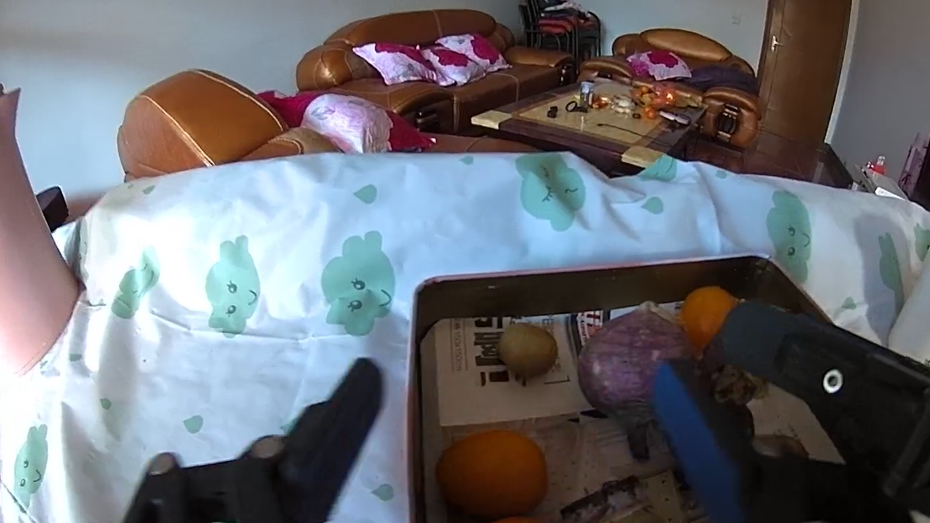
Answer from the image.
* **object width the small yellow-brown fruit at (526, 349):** 29 mm
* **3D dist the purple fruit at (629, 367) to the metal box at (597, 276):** 60 mm
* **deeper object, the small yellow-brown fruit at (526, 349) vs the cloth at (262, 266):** the cloth
